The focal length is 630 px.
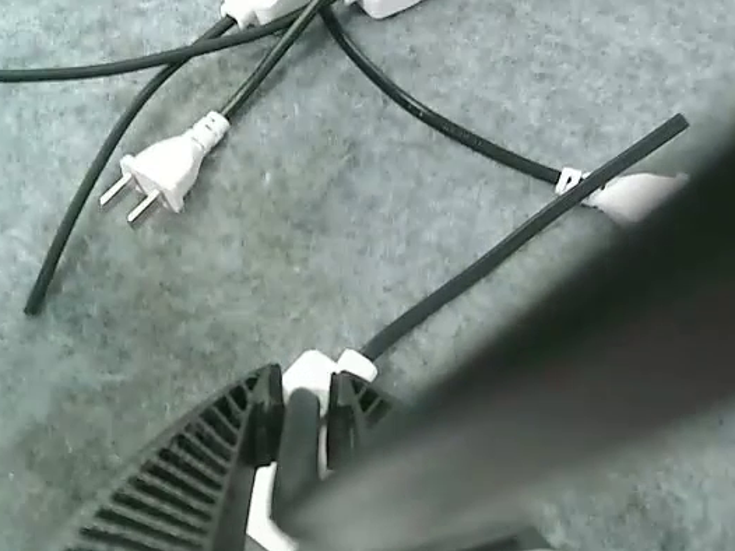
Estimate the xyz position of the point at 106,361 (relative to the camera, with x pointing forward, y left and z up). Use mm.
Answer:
(213, 89, -29)

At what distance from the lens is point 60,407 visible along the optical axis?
208mm

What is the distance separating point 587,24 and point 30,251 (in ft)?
0.739

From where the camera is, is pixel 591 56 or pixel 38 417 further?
pixel 591 56

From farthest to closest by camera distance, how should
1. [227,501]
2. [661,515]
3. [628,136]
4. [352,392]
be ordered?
[628,136] → [661,515] → [352,392] → [227,501]

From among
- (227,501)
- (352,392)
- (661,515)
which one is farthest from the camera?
(661,515)

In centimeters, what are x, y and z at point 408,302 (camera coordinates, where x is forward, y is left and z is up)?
(21.6, -1.4, -0.9)

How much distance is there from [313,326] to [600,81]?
0.454 feet

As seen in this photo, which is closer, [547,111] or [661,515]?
[661,515]

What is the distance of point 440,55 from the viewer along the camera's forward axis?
0.800 feet

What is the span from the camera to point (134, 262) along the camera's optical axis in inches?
8.85

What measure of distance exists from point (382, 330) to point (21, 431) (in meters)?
0.123

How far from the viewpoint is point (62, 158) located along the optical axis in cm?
24.0

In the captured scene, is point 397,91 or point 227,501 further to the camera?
point 397,91

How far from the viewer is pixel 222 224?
0.228 metres

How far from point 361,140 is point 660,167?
0.103m

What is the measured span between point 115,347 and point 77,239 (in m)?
0.045

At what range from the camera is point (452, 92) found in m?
0.238

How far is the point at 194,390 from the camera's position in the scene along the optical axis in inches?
8.20

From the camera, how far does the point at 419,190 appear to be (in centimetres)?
22.8

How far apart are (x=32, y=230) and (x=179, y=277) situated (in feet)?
0.197

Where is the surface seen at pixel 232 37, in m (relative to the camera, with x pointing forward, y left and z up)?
(0.241, 0.052, 0.093)

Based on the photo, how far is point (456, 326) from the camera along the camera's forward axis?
0.212 metres
